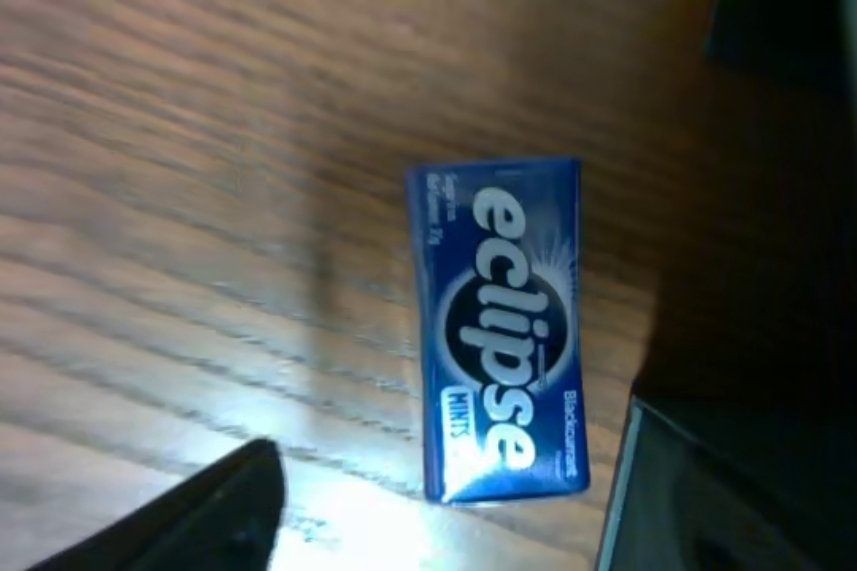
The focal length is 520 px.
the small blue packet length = 2.9 in
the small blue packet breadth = 1.4 in
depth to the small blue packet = 4.3 in
